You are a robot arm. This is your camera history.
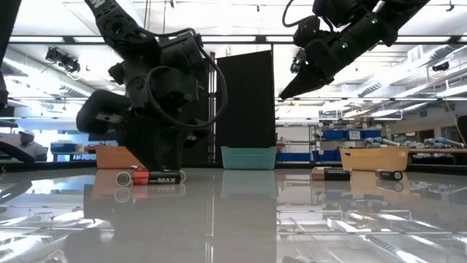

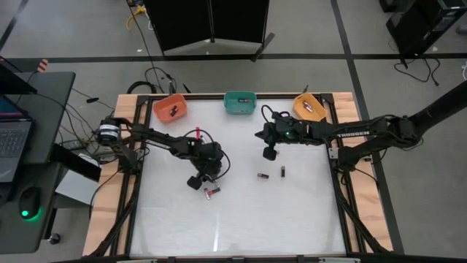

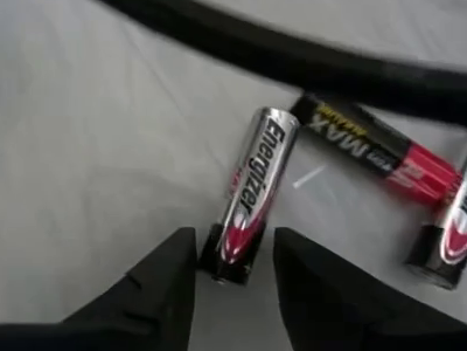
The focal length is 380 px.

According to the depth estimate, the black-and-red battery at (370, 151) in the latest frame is 0.108 m from the camera.
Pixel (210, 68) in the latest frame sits 0.120 m from the camera.
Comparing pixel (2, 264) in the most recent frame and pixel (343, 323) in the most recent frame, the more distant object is pixel (2, 264) in the most recent frame.
